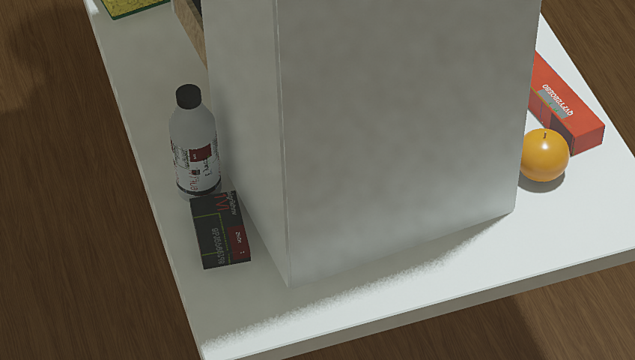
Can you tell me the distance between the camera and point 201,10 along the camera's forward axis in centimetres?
167.1

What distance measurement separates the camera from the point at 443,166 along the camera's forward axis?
5.427 ft

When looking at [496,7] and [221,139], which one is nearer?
[496,7]

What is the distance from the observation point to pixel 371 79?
1.499 meters

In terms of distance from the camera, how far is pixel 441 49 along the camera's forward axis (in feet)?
4.958

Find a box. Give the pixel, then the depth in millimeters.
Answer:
[219, 229], 1737 millimeters

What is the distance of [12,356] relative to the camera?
7.831 feet

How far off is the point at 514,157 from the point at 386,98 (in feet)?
0.796

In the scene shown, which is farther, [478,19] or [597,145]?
[597,145]

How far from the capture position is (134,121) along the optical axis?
189.4 cm

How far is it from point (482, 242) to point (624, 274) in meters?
0.810

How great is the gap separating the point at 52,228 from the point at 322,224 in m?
1.053

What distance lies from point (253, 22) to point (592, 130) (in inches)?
21.94

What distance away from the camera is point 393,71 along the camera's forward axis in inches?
59.22

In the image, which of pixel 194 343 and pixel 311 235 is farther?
pixel 194 343

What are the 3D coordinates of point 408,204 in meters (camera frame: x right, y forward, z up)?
(0.107, 1.678, -0.029)

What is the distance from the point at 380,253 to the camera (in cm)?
172.4

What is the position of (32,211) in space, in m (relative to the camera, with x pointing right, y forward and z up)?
(-0.520, 2.601, -0.057)
